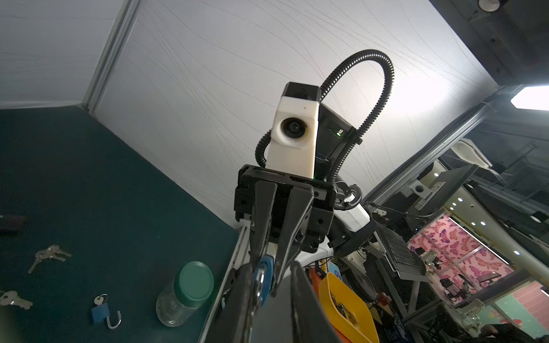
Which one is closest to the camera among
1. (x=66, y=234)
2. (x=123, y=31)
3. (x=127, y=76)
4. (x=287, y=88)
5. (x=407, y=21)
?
(x=287, y=88)

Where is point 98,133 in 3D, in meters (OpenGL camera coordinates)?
(-0.579, 0.096, -0.646)

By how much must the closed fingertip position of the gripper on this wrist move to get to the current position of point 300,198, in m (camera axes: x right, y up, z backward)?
(0.026, 0.023, -0.074)

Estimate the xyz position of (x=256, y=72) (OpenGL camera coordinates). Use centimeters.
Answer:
(-4.8, 28.5, -63.7)

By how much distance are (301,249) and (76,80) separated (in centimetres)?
86.6

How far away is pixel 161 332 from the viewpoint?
40.2 centimetres

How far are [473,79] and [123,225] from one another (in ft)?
3.495

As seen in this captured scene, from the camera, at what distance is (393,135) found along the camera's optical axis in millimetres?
651

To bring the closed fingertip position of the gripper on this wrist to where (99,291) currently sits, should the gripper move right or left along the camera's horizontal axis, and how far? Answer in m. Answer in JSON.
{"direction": "left", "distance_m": 0.338}

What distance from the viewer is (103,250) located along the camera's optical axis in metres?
0.431

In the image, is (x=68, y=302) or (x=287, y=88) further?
(x=68, y=302)

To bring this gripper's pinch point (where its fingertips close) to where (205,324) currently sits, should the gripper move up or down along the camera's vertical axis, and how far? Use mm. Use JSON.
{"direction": "down", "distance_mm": 312}

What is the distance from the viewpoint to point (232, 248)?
2.255ft

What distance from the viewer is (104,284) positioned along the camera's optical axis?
15.50 inches

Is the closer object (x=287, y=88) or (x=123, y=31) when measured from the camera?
(x=287, y=88)

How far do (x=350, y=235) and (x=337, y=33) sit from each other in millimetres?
544

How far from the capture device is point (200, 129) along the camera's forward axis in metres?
0.715

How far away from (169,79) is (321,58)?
0.520 meters

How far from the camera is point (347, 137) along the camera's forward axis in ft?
0.807

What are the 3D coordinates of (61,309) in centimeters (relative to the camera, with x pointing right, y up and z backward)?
(-36.4, -23.6, -33.3)

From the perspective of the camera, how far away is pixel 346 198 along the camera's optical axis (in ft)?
1.090

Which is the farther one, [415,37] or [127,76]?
[127,76]

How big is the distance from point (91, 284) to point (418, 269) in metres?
1.054

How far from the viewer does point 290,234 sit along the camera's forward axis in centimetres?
14.6

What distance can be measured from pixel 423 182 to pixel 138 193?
3.093 feet

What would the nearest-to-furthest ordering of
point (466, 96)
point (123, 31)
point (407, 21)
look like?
1. point (407, 21)
2. point (466, 96)
3. point (123, 31)

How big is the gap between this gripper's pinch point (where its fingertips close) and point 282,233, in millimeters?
53
